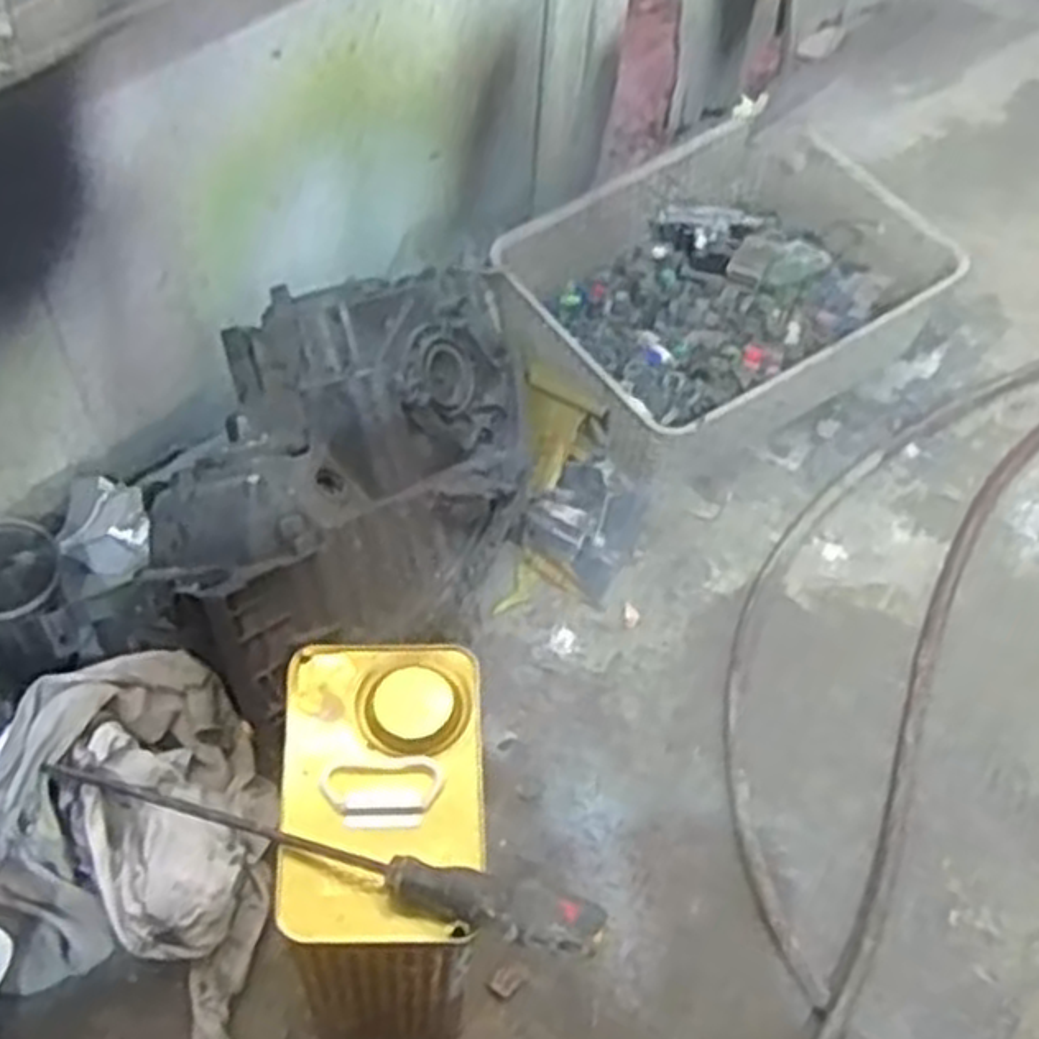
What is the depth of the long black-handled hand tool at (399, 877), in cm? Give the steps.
Edges: (46, 768), (605, 927)
Actual span across the line of sight ≈ 29.0 cm
Apparent span = sqrt((605 - 46)^2 + (927 - 768)^2) = 581 px
Focal length ≈ 1130 px
Distance = focal length * actual span / apparent span = 1130 * 29.0 / 581 = 56.4 cm
